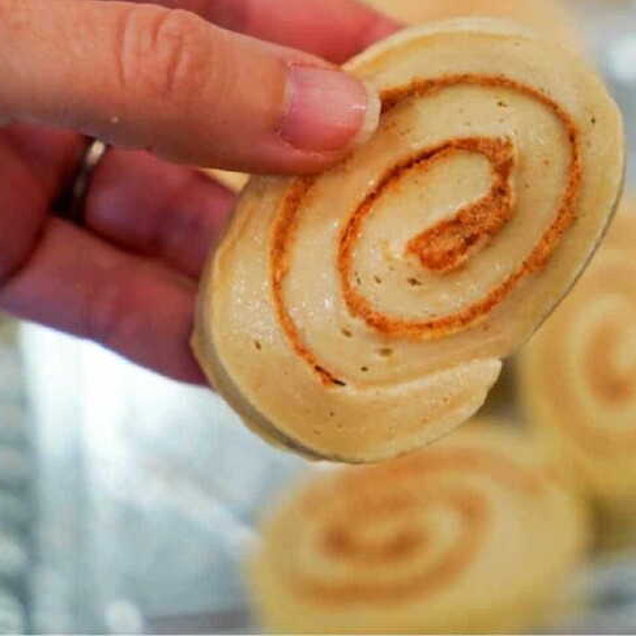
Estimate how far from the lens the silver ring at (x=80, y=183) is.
approx. 28.0 centimetres
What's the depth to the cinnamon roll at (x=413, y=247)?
approx. 21.4 centimetres
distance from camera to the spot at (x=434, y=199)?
approx. 21.5 centimetres
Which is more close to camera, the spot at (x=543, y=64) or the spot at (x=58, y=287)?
the spot at (x=543, y=64)
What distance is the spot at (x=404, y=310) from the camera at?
approx. 21.5 centimetres
